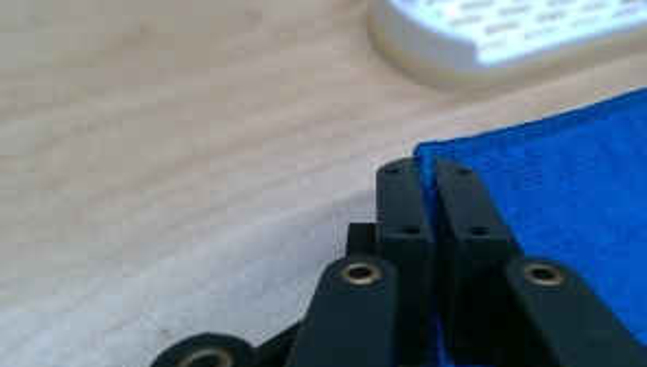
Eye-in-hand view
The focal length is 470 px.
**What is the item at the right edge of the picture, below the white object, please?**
A blue cloth

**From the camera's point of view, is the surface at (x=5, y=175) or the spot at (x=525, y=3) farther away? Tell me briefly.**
The spot at (x=525, y=3), by depth.

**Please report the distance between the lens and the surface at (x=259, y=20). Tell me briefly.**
Around 19.5 centimeters.

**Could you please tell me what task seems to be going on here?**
The gripper seems to be grasping a blue cloth by its corner, perhaps to move or fold it.

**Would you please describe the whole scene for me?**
A black two-fingered gripper reaches in from the bottom of the view and is closed around the corner of a blue cloth. The cloth lies on a light wood-grain surface. Near the top right there is a blurry white object with rows of slots or raised marks and a beige base.

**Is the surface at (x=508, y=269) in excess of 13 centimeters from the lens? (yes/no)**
No

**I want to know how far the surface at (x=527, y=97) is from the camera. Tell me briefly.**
Close to 18.9 centimeters.

